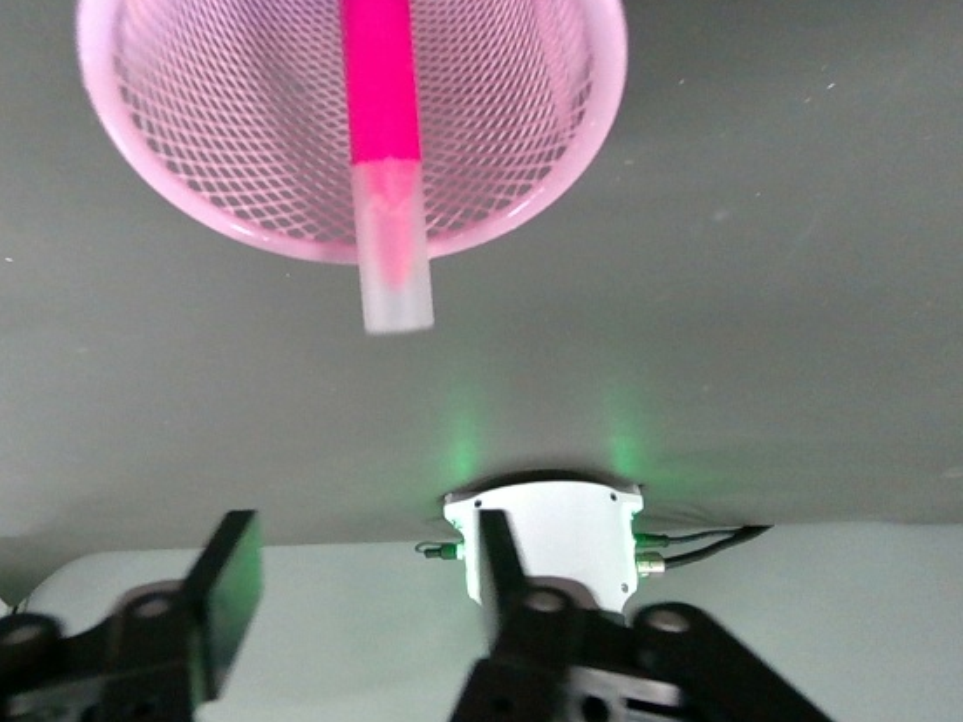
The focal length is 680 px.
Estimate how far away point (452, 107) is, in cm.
16.5
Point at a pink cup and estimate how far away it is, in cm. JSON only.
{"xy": [196, 68], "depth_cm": 14.5}
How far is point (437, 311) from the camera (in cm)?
35.9
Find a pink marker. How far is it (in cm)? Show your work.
Position in the image: (374, 86)
Edges: (348, 114), (417, 108)
Size in pixels = √((417 - 348)² + (114 - 108)²) = 69 px
Physical size ≈ 1.4 cm
Distance from the camera = focal length × physical size / size in pixels = 680 × 1.4 / 69 = 13.8 cm
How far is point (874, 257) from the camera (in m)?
0.322
